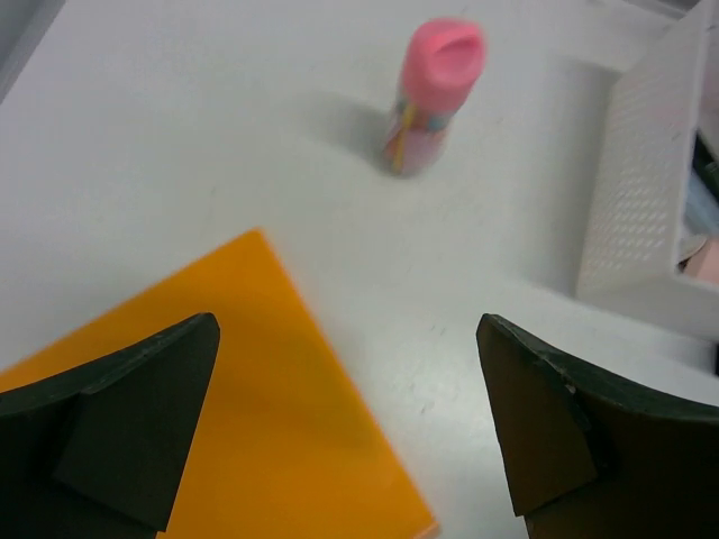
(1) Between pixel [189, 218] and pixel [617, 78], what's closest to the camera?
Solution: Going with pixel [189, 218].
(2) If you measured from the camera, would pixel [626, 103] or pixel [132, 517] be closer?
Solution: Pixel [132, 517] is closest.
(3) I'd like the distance from the camera to pixel [32, 215]. [cm]
Solution: Looks like 31.9 cm.
(4) Please report the distance between the lens and pixel [442, 203]. [cm]
Solution: It's roughly 34.2 cm from the lens.
(5) distance camera pixel [203, 274]
[cm]
Solution: Roughly 30.9 cm.
(6) Q: distance between pixel [189, 218] and pixel [442, 203]? [cm]
Solution: Estimated: 19.2 cm.
